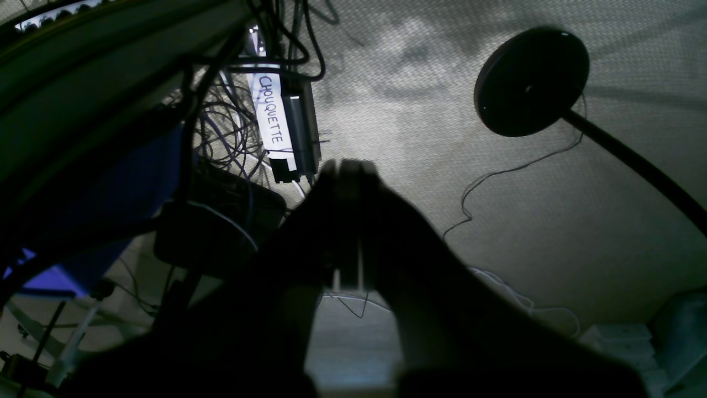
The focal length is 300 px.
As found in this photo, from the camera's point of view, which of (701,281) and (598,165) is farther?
(701,281)

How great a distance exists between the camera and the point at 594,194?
0.81 metres

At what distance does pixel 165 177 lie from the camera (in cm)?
19.0

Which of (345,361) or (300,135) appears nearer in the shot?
(300,135)

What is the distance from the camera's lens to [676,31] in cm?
56.5

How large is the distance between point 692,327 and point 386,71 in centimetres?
141.4

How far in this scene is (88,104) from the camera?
0.523 ft

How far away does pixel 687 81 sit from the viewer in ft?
2.05

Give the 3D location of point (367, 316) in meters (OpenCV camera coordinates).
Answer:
(0.046, 0.443, 1.150)

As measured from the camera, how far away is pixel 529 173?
2.509 ft

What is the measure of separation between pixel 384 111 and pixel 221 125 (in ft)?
1.16

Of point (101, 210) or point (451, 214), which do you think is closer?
point (101, 210)

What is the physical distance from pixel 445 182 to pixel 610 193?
451mm

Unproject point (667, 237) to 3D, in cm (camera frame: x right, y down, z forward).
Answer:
(94.9, 11.5, 90.5)

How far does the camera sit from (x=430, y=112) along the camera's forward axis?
26.15 inches

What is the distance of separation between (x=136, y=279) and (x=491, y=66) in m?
1.19

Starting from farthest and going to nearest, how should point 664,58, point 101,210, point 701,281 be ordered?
point 701,281 → point 664,58 → point 101,210

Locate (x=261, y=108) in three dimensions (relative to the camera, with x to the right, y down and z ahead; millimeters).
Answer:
(-184, -180, 597)

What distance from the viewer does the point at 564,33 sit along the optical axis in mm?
555

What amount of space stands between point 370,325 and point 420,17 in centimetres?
104.3

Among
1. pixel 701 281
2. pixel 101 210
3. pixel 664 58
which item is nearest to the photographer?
pixel 101 210

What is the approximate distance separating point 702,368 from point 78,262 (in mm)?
1720

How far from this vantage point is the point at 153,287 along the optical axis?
1.02 metres
